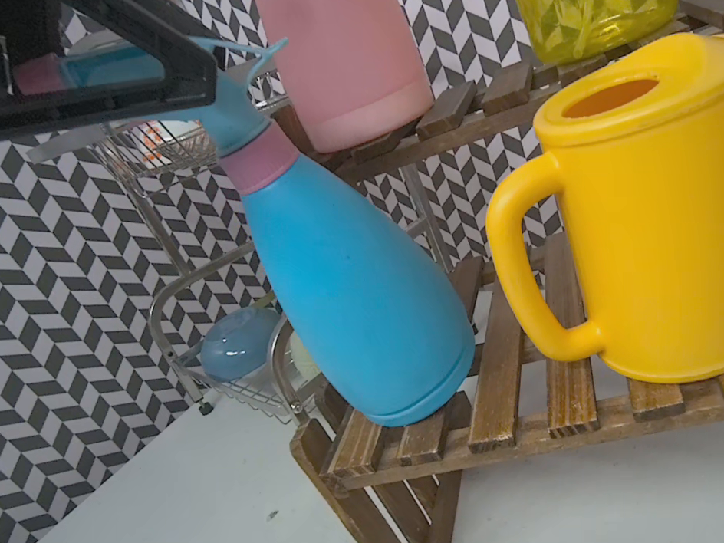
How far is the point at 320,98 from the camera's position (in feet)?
1.016

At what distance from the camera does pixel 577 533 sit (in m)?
0.323

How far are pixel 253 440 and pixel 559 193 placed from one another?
503mm

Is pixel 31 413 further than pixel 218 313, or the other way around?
pixel 218 313

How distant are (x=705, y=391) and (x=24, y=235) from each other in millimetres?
760

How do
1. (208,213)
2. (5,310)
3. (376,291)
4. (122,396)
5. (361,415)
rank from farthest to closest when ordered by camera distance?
(208,213) > (122,396) > (5,310) > (361,415) > (376,291)

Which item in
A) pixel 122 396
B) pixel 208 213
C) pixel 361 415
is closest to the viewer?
pixel 361 415

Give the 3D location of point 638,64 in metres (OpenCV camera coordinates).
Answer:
(0.115, -0.080, 0.205)

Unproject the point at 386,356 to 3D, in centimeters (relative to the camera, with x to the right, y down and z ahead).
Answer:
(1.5, 4.2, 26.8)

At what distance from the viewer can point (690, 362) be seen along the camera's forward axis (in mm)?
197

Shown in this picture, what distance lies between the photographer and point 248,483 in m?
0.548

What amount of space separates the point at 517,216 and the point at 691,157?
65mm

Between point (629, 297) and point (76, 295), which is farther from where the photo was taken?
point (76, 295)

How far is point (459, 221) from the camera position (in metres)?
0.663

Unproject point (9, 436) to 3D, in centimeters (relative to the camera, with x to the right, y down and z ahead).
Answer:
(-40.9, 18.9, 69.4)

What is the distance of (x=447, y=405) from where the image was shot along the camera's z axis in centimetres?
27.8

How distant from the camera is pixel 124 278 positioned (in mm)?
797

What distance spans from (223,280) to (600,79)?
30.33 inches

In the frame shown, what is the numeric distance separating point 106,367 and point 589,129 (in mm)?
746

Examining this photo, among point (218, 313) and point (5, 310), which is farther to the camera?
point (218, 313)

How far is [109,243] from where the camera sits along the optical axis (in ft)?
2.585

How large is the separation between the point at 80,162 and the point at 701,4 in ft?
2.416

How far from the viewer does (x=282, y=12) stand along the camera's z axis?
301 millimetres
